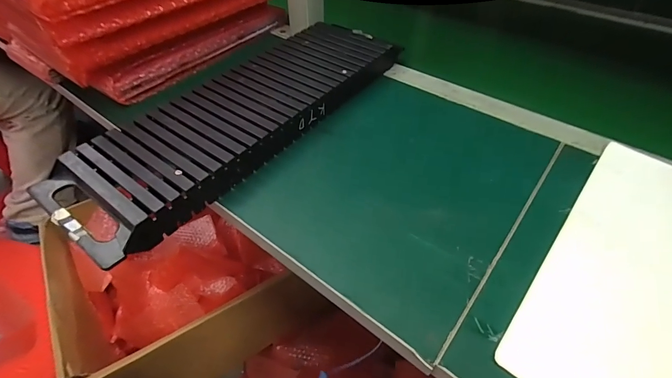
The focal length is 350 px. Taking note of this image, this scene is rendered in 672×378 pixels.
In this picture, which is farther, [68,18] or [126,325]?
[126,325]

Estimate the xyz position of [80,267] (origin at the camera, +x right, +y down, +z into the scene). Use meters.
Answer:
(-0.590, 0.180, 0.810)

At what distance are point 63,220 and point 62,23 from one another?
8.84 inches

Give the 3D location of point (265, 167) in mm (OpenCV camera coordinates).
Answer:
(-75, -23, 376)

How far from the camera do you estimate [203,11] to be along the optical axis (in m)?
0.49

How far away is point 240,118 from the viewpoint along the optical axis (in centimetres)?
38.0

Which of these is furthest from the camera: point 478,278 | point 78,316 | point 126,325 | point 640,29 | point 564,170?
point 126,325

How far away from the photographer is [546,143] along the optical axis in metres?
0.40

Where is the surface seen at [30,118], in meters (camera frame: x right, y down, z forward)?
(-0.920, -0.214, 1.059)

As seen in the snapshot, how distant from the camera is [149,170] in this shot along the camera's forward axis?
1.088 ft

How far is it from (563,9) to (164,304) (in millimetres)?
1032

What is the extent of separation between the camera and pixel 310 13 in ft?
1.77

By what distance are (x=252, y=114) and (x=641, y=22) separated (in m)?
0.74

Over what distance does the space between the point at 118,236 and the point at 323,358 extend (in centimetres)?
65.0

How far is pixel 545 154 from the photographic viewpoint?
1.253 ft

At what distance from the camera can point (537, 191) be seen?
1.136 feet

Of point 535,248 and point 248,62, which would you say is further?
point 248,62

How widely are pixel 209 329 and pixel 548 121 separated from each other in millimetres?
677

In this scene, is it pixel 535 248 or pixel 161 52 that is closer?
pixel 535 248

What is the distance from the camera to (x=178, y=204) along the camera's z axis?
303 millimetres

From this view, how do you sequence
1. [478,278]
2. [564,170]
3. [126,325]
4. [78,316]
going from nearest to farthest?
1. [478,278]
2. [564,170]
3. [78,316]
4. [126,325]

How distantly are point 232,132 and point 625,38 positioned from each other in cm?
73.6

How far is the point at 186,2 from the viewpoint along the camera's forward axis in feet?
1.52
